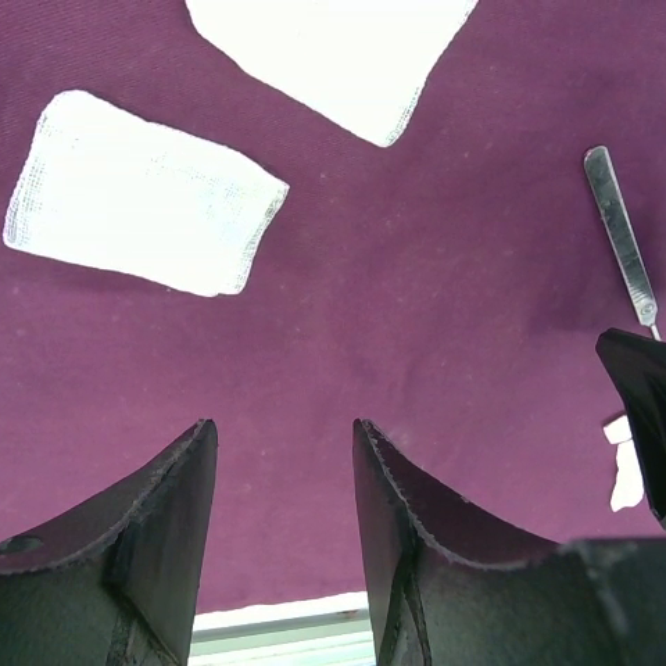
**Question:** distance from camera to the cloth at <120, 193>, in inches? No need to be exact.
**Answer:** 6 in from the camera.

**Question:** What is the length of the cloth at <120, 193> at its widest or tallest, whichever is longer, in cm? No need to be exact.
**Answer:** It's about 7 cm long.

